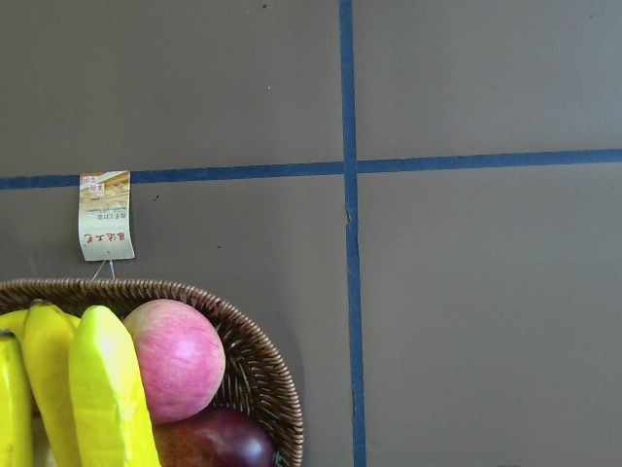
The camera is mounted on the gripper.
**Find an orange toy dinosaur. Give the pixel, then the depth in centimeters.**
I can't spot any orange toy dinosaur.

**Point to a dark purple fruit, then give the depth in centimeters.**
column 219, row 443, 31 centimetres

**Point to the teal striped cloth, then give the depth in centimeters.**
I can't answer that: there isn't a teal striped cloth in the photo.

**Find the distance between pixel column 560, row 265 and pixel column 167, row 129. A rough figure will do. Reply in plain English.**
About 33 centimetres, straight-line.

